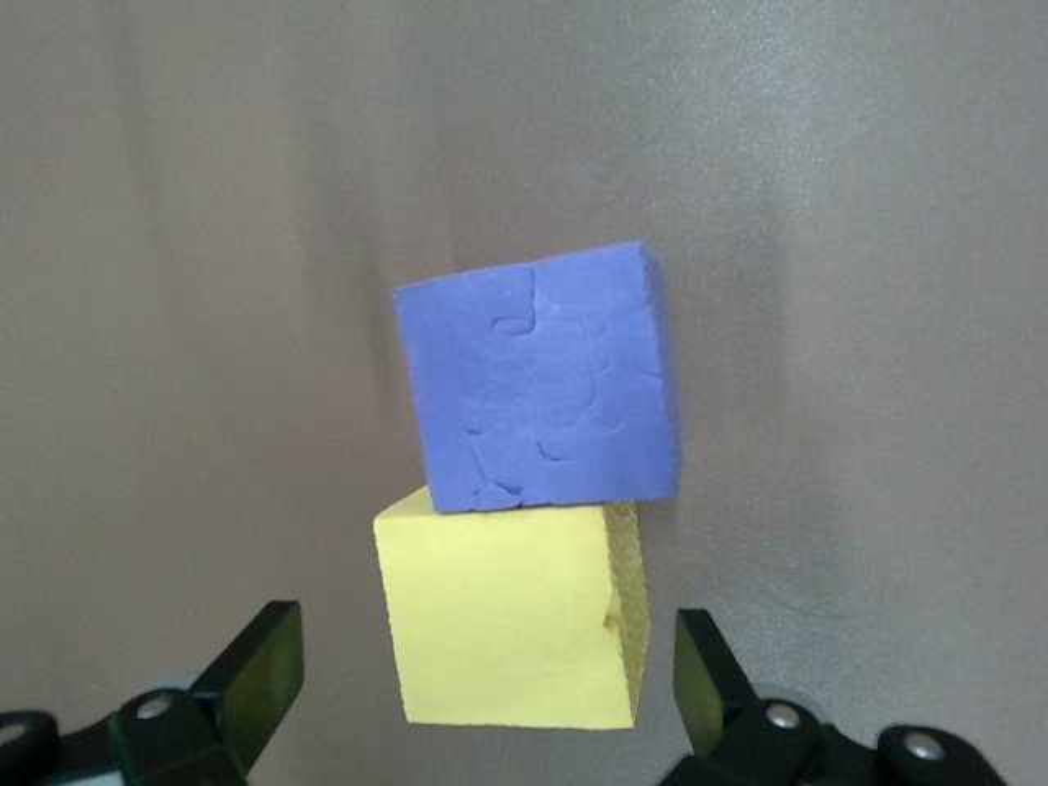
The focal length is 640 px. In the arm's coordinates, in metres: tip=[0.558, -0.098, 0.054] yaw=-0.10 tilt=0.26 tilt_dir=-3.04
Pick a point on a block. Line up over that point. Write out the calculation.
Block: at (518, 606)
Where the gripper would land: (489, 640)
Offset right in the image ≈ 0.007 m
Offset up in the image ≈ 0.010 m
Image right, in the arm's axes = (cos(yaw), sin(yaw)) = (cos(-0.10), sin(-0.10)) = (0.995, -0.100)
Image up, in the arm's axes = (-sin(yaw), cos(yaw)) = (0.100, 0.995)
Move = offset right × image right + offset up × image up = 0.007 × (0.995, -0.100) + 0.010 × (0.100, 0.995) = (0.008, 0.009) m
Target = tip + move = (0.558, -0.098) + (0.008, 0.009) = (0.566, -0.089) m
Distance to move = √(0.008² + 0.009²) = 0.012 m
Lined up already (within 0.02 m)? 0.012 < 0.02, so yes
